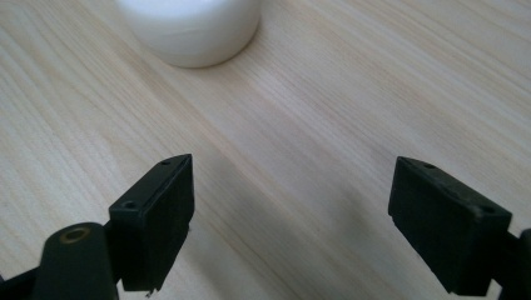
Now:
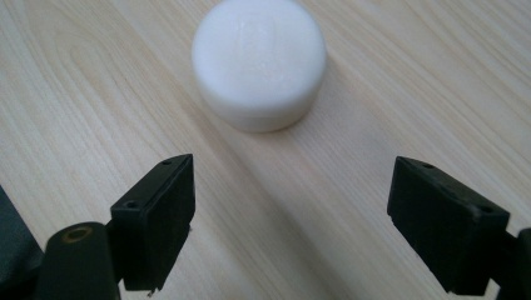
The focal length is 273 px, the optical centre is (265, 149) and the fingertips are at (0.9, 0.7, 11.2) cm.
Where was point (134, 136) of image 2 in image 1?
[68, 91]
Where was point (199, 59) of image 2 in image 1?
out of view
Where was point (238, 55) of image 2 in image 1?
out of view
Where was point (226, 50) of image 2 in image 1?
out of view
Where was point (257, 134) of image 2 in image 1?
[199, 69]
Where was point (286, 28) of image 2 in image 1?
out of view
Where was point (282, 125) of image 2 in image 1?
[225, 56]
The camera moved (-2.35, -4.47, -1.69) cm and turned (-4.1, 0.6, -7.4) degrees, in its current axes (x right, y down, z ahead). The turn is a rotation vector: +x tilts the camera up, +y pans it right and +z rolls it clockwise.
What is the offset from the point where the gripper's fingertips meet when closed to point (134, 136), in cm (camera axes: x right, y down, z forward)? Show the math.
Same point in image 1: (68, 91)
Lens distortion: small
Without the rotation = (68, 91) rotated by (4.1, -0.6, 7.4) degrees = (70, 44)
Shift in y = 44 − 136 = -92 px
Pixels from centre = 44 − 149 = -105 px
Depth = (focal length × move down − pixels from centre × move ahead) / shift = (273 × (-4.47) − (-105) × (-1.69)) / (-92) = (-1220.31 − 177.45) / (-92) = -1397.76 / (-92) = 15.2 cm
Right of the camera = (x − centre x) × depth / focal length = (134 − 265) × 15.2 / 273 = -7.3 cm
Down from the camera = (y − centre y) × depth / focal length = (136 − 149) × 15.2 / 273 = -0.7 cm
Offset = (right, down, depth) − fingertips = (-7.3, -0.7, 15.2) − (0.9, 0.7, 11.2) = (-8.2, -1.4, 4.0) cm
Would closing now pinch that exact spot? no
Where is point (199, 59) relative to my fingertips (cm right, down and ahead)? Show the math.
Same point in image 1: out of view, so can't triangulate
Estimated depth ≈ 12.3 cm
Right of the camera = (x − centre x) × depth / focal length = (199 − 265) × 12.3 / 273 = -3.0 cm
Down from the camera = (y − centre y) × depth / focal length = (59 − 149) × 12.3 / 273 = -4.1 cm
Offset = (right, down, depth) − fingertips = (-3.0, -4.1, 12.3) − (0.9, 0.7, 11.2) = (-3.9, -4.8, 1.1) cm
Would closing now pinch that exact spot? no
